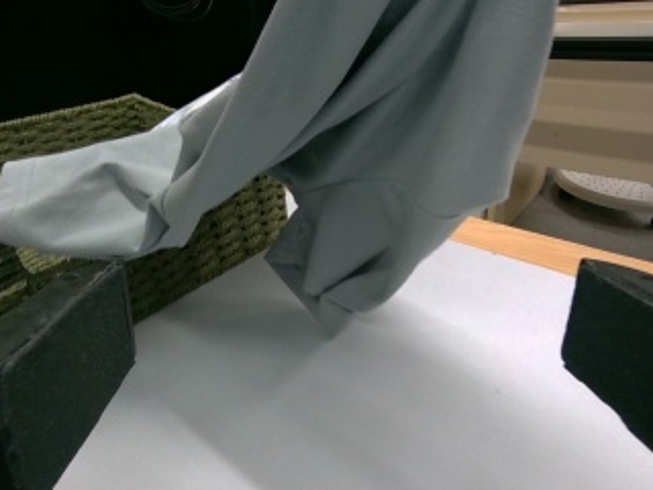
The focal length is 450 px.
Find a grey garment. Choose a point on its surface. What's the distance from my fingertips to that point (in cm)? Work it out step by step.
Where the fingertips would meet: at (342, 270), depth ≈ 11.2 cm
Grey garment: at (376, 109), depth ≈ 23.9 cm
Forward = object depth − fingertip depth = 23.9 − 11.2 = 12.7 cm
Right of the fingertips ≈ 2.8 cm
Down from the fingertips ≈ -7.9 cm
Straight-line distance = √(forward² + right² + down²) = √(12.7² + 2.8² + (-7.9)²) = 15.2 cm
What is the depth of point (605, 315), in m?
0.083
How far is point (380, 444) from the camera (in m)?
0.239
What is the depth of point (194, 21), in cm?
139.2
